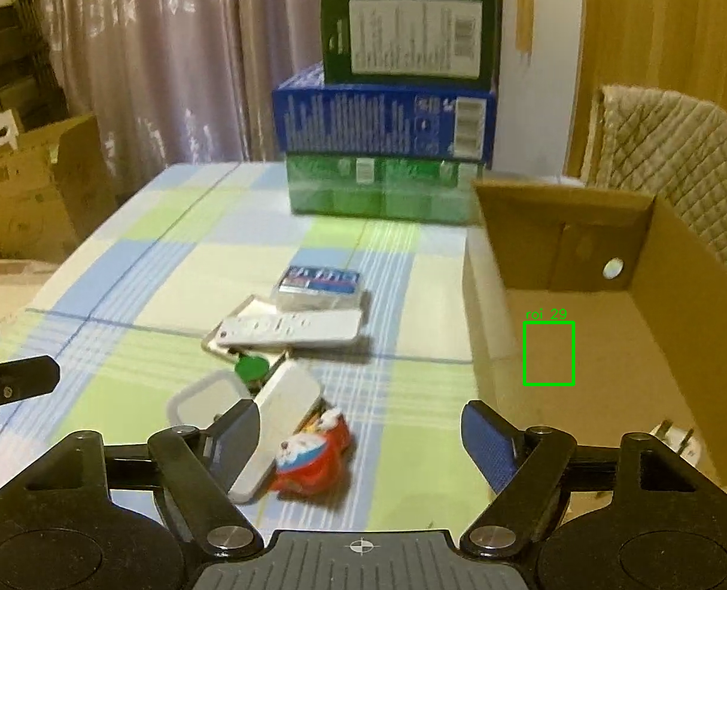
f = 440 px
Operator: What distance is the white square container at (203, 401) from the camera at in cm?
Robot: 30.7 centimeters
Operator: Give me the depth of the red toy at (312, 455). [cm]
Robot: 27.7 centimeters
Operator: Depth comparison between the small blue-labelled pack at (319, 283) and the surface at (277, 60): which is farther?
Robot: the surface at (277, 60)
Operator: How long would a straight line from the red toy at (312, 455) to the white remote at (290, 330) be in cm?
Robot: 14.8 centimeters
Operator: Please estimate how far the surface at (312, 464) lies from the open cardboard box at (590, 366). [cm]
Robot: 27.5 centimeters
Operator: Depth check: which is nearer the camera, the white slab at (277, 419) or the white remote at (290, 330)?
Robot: the white slab
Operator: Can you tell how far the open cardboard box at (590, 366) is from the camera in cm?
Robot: 38.4 centimeters
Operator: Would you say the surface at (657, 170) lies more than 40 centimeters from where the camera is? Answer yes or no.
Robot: yes
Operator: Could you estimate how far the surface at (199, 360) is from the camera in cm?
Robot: 41.0 centimeters
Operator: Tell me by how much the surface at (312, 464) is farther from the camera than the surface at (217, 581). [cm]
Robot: 22.7 centimeters
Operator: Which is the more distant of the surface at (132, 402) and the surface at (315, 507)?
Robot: the surface at (132, 402)
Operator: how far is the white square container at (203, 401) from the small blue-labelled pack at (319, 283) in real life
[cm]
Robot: 17.6 centimeters
